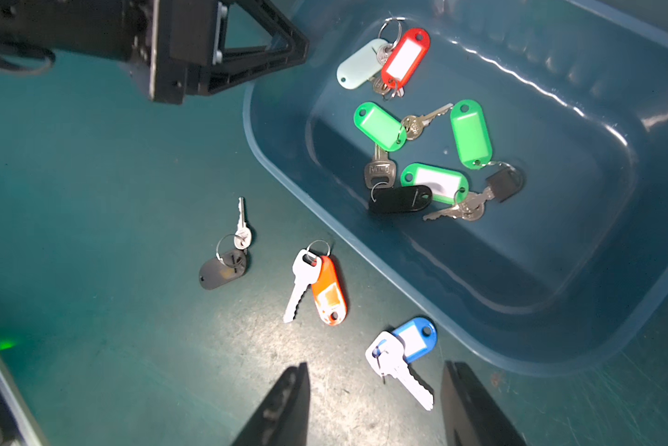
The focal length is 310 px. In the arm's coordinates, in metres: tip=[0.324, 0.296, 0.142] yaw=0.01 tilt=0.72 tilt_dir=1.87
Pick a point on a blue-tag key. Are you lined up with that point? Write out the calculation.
Blue-tag key: pixel (413, 338)
Where the gripper would land if lowered straight down: (419, 338)
Offset right in the image ≈ -0.004 m
Offset up in the image ≈ 0.000 m
Image right, in the arm's axes = (cos(yaw), sin(yaw)) = (cos(0.01), sin(0.01)) = (1.000, 0.010)
Image up, in the arm's axes = (-sin(yaw), cos(yaw)) = (-0.010, 1.000)
Move = offset right × image right + offset up × image up = -0.004 × (1.000, 0.010) + 0.000 × (-0.010, 1.000) = (-0.004, 0.000) m
Target = tip + move = (0.324, 0.296) + (-0.004, 0.000) = (0.320, 0.296) m
Length of the move = √((-0.004)² + 0.000²) = 0.004 m
Lined up (within 0.02 m)? 0.004 < 0.02, so yes
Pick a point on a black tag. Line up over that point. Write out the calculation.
Black tag: pixel (401, 198)
Where the gripper would land if lowered straight down: (419, 338)
Offset right in the image ≈ -0.010 m
Offset up in the image ≈ 0.091 m
Image right, in the arm's axes = (cos(yaw), sin(yaw)) = (cos(0.01), sin(0.01)) = (1.000, 0.010)
Image up, in the arm's axes = (-sin(yaw), cos(yaw)) = (-0.010, 1.000)
Move = offset right × image right + offset up × image up = -0.010 × (1.000, 0.010) + 0.091 × (-0.010, 1.000) = (-0.011, 0.091) m
Target = tip + move = (0.324, 0.296) + (-0.011, 0.091) = (0.313, 0.387) m
Length of the move = √((-0.011)² + 0.091²) = 0.092 m
Lined up before moving (within 0.02 m)? 0.092 ≥ 0.02, so no
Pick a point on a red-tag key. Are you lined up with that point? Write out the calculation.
Red-tag key: pixel (327, 290)
Where the gripper would land if lowered straight down: (419, 338)
Offset right in the image ≈ -0.068 m
Offset up in the image ≈ 0.030 m
Image right, in the arm's axes = (cos(yaw), sin(yaw)) = (cos(0.01), sin(0.01)) = (1.000, 0.010)
Image up, in the arm's axes = (-sin(yaw), cos(yaw)) = (-0.010, 1.000)
Move = offset right × image right + offset up × image up = -0.068 × (1.000, 0.010) + 0.030 × (-0.010, 1.000) = (-0.068, 0.029) m
Target = tip + move = (0.324, 0.296) + (-0.068, 0.029) = (0.256, 0.325) m
Length of the move = √((-0.068)² + 0.029²) = 0.074 m
Lined up (within 0.02 m)? 0.074 ≥ 0.02, so no
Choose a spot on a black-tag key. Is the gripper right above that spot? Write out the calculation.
Black-tag key: pixel (223, 272)
Where the gripper would land if lowered straight down: (419, 338)
Offset right in the image ≈ -0.163 m
Offset up in the image ≈ 0.043 m
Image right, in the arm's axes = (cos(yaw), sin(yaw)) = (cos(0.01), sin(0.01)) = (1.000, 0.010)
Image up, in the arm's axes = (-sin(yaw), cos(yaw)) = (-0.010, 1.000)
Move = offset right × image right + offset up × image up = -0.163 × (1.000, 0.010) + 0.043 × (-0.010, 1.000) = (-0.163, 0.041) m
Target = tip + move = (0.324, 0.296) + (-0.163, 0.041) = (0.161, 0.337) m
Length of the move = √((-0.163)² + 0.041²) = 0.168 m
Lined up (within 0.02 m)? 0.168 ≥ 0.02, so no
